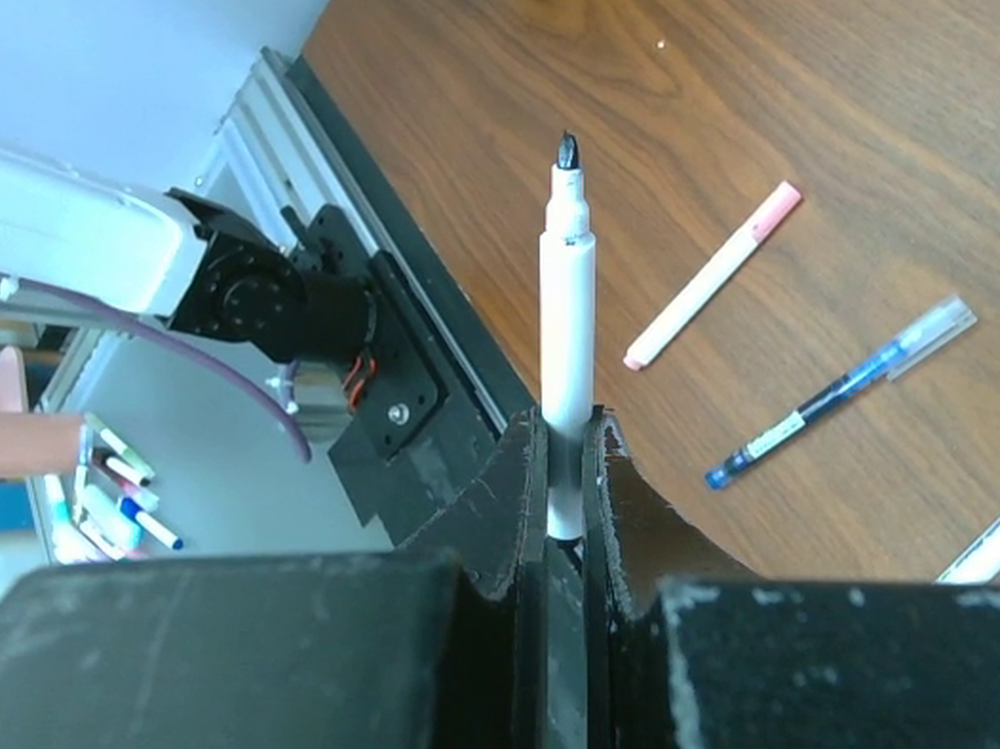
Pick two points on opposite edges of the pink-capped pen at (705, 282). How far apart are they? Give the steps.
Physical span ≈ 12.1 cm
Opposite edges: (629, 365), (793, 189)
Apparent span = sqrt((793 - 629)^2 + (365 - 189)^2) = 241 px
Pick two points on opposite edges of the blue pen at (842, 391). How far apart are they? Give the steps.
Physical span ≈ 13.9 cm
Opposite edges: (710, 483), (967, 306)
Apparent span = sqrt((967 - 710)^2 + (483 - 306)^2) = 312 px
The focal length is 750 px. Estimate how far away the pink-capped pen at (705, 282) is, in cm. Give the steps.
Depth = focal length * physical span / apparent span = 750 * 12.1 / 241 = 37.7 cm
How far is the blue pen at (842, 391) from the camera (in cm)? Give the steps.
Depth = focal length * physical span / apparent span = 750 * 13.9 / 312 = 33.4 cm
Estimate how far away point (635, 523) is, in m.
0.090
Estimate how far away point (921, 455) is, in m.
0.316
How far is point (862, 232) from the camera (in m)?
0.341
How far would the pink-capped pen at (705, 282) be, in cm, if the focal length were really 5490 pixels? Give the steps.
Depth = focal length * physical span / apparent span = 5490 * 12.1 / 241 = 275.6 cm
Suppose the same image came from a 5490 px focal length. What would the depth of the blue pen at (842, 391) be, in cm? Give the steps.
Depth = focal length * physical span / apparent span = 5490 * 13.9 / 312 = 244.6 cm
